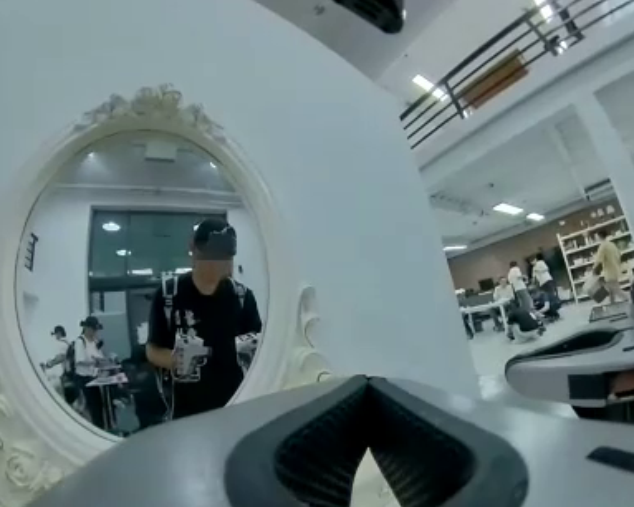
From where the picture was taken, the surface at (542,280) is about 3.76m away.
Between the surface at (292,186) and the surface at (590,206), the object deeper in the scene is the surface at (590,206).
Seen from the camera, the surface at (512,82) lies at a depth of 1.89m.
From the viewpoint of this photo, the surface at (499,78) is 2.01m away.
